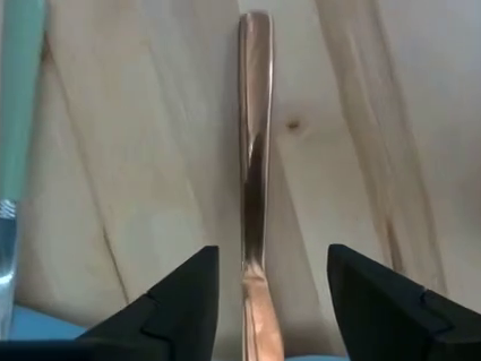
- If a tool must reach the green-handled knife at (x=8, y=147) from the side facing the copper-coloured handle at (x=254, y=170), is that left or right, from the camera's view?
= right
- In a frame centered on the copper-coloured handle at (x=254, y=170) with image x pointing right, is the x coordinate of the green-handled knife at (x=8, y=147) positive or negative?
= negative
